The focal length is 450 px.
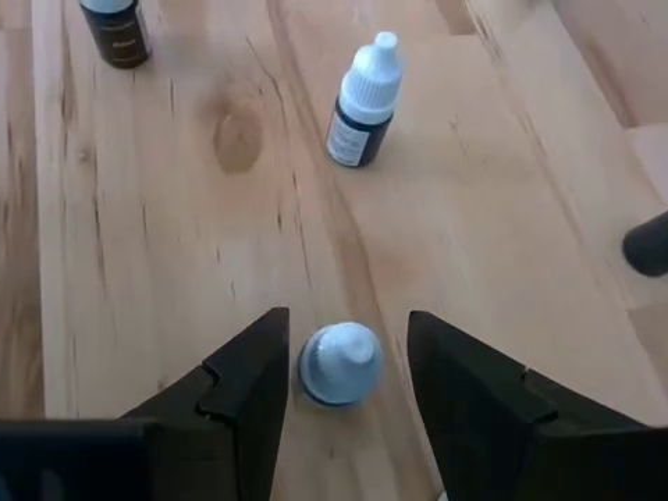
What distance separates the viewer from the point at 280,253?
0.469 ft

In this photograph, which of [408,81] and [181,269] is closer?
[181,269]

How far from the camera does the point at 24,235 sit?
132 mm

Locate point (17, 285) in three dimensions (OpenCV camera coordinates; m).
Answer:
(-0.092, 0.010, 0.126)

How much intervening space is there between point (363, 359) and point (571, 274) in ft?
0.312

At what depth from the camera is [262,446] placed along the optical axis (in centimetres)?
7.1

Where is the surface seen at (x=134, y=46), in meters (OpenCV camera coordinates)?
(-0.070, -0.071, 0.154)

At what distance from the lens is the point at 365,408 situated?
12.9 centimetres

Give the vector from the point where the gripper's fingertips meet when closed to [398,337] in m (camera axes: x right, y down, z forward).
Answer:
(0.014, 0.006, 0.029)

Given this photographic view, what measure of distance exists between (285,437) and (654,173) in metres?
0.171

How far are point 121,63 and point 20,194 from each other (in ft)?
0.191

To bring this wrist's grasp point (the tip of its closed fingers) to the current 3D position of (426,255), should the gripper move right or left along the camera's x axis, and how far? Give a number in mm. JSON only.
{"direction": "right", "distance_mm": 25}

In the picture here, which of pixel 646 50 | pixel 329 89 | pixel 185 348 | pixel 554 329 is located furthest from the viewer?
pixel 646 50

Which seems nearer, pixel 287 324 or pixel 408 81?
pixel 287 324

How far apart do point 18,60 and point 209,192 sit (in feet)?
0.283

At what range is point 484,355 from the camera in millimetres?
81

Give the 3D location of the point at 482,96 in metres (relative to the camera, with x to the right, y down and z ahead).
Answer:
(0.059, -0.061, 0.182)

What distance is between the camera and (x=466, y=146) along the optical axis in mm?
171

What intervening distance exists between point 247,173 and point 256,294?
4.3cm

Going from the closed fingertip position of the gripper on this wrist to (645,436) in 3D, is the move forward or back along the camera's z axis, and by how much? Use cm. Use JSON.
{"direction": "back", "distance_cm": 6.7}

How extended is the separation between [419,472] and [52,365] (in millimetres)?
106

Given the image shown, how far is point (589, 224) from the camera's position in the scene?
0.545 ft

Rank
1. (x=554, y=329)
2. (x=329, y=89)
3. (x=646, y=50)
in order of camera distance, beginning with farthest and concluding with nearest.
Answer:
(x=646, y=50) > (x=329, y=89) > (x=554, y=329)

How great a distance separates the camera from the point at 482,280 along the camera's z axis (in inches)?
5.93

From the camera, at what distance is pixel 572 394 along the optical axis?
0.068 metres

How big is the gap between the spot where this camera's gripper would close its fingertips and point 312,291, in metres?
0.033

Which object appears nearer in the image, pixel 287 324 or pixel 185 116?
pixel 287 324
